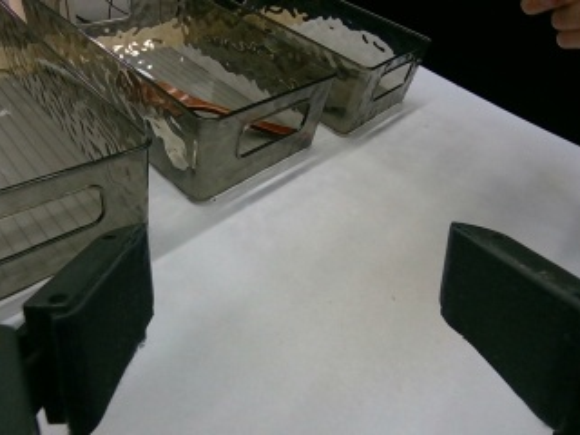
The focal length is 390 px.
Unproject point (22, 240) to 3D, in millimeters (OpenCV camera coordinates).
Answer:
(-170, 14, 237)

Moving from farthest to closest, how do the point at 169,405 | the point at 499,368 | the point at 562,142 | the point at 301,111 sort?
the point at 562,142 > the point at 301,111 > the point at 169,405 > the point at 499,368

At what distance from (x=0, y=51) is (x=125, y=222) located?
249 mm

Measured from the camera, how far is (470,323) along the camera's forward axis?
0.300ft

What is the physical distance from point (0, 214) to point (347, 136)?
321 millimetres

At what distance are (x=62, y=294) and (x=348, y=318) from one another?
0.217 metres

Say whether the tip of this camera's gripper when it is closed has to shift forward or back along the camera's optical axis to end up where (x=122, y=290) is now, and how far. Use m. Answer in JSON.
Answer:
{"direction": "back", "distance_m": 0.034}

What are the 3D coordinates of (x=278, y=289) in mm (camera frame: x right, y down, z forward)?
(-8, 48, 262)

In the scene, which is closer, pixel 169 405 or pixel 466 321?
pixel 466 321

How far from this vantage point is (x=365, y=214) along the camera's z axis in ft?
1.105

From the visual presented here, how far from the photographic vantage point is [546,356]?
0.239 ft

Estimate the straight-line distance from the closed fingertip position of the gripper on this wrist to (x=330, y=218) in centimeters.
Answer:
21.2

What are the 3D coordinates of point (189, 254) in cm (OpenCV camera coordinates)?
(-6.9, 2.5, 26.3)

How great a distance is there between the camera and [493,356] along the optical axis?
0.085 metres

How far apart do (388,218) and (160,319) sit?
20.6 centimetres

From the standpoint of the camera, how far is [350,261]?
0.296 m

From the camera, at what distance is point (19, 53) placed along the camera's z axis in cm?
31.8

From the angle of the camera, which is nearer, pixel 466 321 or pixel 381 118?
pixel 466 321

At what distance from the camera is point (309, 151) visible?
38.2cm

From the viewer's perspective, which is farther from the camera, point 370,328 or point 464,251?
point 370,328

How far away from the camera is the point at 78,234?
0.218m

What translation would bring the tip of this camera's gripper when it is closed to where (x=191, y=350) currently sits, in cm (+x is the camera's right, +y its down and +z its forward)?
(-5.9, 6.9, 10.6)

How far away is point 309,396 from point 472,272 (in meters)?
0.158

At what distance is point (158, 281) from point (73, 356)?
189 mm

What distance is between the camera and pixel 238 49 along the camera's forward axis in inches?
16.67

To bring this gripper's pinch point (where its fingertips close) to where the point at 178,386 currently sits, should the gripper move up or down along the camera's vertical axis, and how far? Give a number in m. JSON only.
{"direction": "down", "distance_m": 0.083}

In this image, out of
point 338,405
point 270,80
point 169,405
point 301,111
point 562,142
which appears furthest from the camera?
point 562,142
